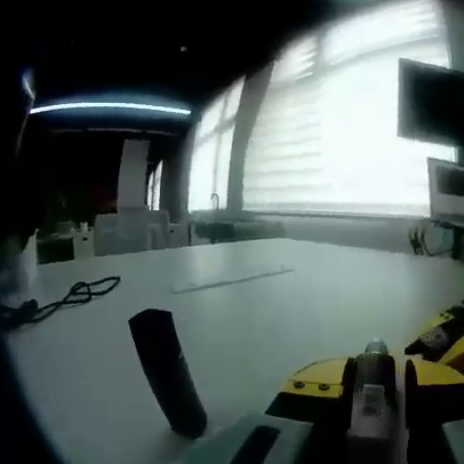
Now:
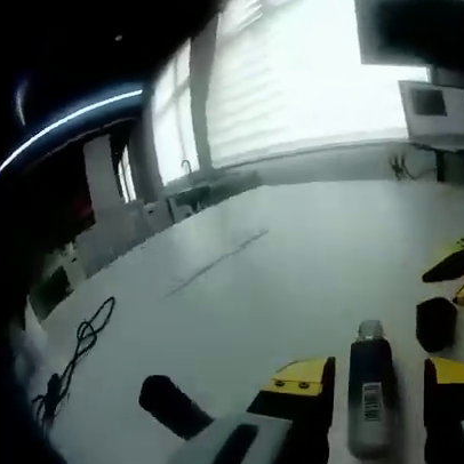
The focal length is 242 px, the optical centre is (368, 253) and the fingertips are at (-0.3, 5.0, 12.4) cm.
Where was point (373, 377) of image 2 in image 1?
[376, 382]
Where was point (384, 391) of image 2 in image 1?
[386, 395]
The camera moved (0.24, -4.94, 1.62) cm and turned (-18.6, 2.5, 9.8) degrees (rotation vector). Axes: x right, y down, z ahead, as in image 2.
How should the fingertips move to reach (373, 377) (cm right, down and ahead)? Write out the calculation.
Same point in image 1: (376, 382)
Lens distortion: large, but it mostly cancels out here
Without the rotation = (376, 382) rotated by (18.6, -2.5, -9.8) degrees = (378, 292)
Shift in y = 292 − 377 = -85 px
Pixels from centre = 292 − 253 = 39 px
Depth = (focal length × move down − pixels from centre × move ahead) / shift = (242 × (-4.94) − 39 × 1.62) / (-85) = (-1195.48 − 63.18) / (-85) = -1258.66 / (-85) = 14.8 cm
Right of the camera ≈ 0.3 cm
Down from the camera ≈ 8.4 cm
From the fingertips = (right, down, depth) − fingertips = (0.3, 8.4, 14.8) − (-0.3, 5.0, 12.4) = (0.6, 3.4, 2.4) cm
Between the fingers? no
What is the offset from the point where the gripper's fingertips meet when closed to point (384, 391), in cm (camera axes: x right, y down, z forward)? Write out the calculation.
Same point in image 1: (386, 395)
Lens distortion: large, but it mostly cancels out here
Without the rotation = (386, 395) rotated by (18.6, -2.5, -9.8) degrees = (389, 300)
Shift in y = 300 − 391 = -91 px
Pixels from centre = 300 − 253 = 47 px
Depth = (focal length × move down − pixels from centre × move ahead) / shift = (242 × (-4.94) − 47 × 1.62) / (-91) = (-1195.48 − 76.14) / (-91) = -1271.62 / (-91) = 14.0 cm
Right of the camera ≈ 1.1 cm
Down from the camera ≈ 9.0 cm
From the fingertips = (right, down, depth) − fingertips = (1.1, 9.0, 14.0) − (-0.3, 5.0, 12.4) = (1.4, 4.0, 1.6) cm
Between the fingers? no
